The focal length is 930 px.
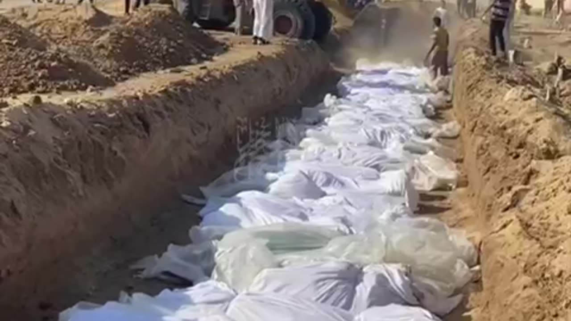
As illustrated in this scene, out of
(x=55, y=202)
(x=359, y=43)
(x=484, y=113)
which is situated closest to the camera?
(x=55, y=202)

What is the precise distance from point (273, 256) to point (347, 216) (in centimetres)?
144

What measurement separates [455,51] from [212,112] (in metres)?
9.86

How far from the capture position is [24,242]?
5281 millimetres

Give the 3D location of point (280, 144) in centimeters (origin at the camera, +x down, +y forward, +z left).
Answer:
(-17, 1023, 6)

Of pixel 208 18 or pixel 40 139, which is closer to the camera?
pixel 40 139

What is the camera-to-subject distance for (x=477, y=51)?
14477mm

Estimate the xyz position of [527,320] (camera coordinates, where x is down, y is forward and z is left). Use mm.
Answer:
(747, 4328, -1129)

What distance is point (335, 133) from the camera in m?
10.7

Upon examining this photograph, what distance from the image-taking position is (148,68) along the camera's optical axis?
38.8 ft

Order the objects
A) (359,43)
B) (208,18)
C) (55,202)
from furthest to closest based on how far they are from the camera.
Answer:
(359,43), (208,18), (55,202)

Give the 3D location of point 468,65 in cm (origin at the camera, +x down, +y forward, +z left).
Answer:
(-134, 1310, -257)

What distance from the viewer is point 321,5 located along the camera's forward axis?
20.0 meters

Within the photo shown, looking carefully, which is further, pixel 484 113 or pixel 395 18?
pixel 395 18

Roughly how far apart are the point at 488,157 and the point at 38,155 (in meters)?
3.80

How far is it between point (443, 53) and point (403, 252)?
11241mm

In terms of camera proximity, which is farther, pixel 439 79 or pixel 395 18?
pixel 395 18

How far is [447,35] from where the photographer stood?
16.6 meters

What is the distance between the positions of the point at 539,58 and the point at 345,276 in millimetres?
14620

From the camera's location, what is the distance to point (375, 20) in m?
22.4

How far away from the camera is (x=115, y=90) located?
9156mm

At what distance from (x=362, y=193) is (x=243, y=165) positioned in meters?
1.84

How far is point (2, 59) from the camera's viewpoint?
9.25 metres
